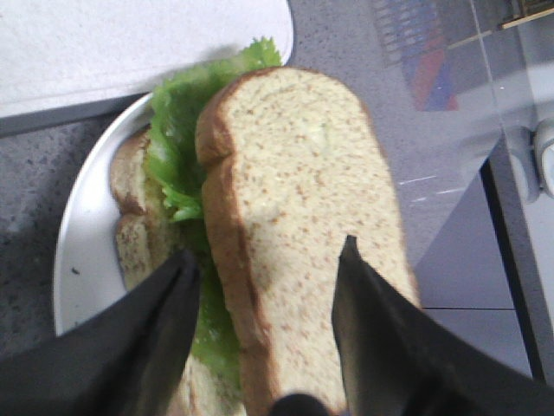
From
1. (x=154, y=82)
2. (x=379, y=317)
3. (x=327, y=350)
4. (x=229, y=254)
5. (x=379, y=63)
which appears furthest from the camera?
(x=379, y=63)

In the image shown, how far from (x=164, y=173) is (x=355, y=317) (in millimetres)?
91

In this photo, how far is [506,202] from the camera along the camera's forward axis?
0.91 metres

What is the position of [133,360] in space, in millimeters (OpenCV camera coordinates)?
(-25, 30, 74)

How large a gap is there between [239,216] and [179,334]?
0.169 feet

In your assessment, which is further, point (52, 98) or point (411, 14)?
point (411, 14)

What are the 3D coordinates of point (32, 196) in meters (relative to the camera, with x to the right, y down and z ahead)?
(-0.086, 0.003, 0.151)

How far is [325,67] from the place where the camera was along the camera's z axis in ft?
1.09

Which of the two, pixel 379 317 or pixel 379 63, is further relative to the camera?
pixel 379 63

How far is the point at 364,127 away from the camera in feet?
0.71

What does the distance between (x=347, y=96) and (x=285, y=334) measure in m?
0.12

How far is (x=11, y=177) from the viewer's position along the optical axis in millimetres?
146

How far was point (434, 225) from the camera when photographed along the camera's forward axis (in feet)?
1.54

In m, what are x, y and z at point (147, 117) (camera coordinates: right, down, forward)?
(-0.053, -0.029, 0.175)

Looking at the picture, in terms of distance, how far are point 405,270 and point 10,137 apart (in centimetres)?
18.6

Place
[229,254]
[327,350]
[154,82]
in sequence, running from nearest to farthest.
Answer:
[229,254] < [327,350] < [154,82]

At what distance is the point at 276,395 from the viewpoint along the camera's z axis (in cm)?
14.8

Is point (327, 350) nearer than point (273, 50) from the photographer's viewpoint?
Yes

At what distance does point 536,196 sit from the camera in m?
1.06

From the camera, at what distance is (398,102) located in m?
0.44

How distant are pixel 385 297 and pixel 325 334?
0.09m

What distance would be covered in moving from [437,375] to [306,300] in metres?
0.10

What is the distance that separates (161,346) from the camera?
88 millimetres
